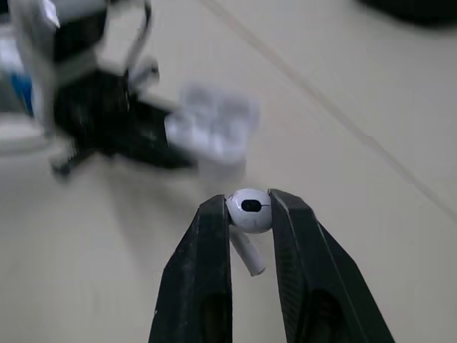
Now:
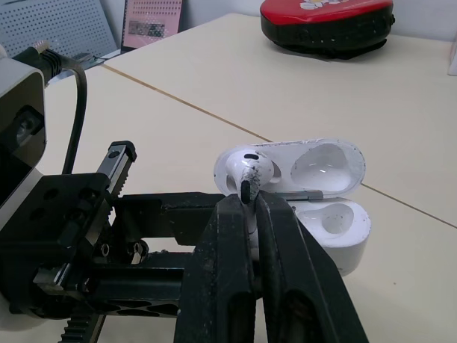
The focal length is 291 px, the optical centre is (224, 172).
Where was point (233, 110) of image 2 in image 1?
[287, 48]
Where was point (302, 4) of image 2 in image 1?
out of view
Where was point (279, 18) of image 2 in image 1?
out of view
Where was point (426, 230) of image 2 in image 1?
[396, 184]
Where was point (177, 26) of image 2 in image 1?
out of view
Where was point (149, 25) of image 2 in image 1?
out of view
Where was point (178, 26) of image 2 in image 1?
out of view
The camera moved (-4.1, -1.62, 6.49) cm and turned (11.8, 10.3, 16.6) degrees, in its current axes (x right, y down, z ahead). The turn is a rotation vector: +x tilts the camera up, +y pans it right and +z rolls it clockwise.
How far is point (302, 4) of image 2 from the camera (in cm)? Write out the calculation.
Match in image 1: out of view, so can't triangulate
Depth ≈ 49.4 cm
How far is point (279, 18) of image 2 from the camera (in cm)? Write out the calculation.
Match in image 1: out of view, so can't triangulate
Depth ≈ 48.7 cm
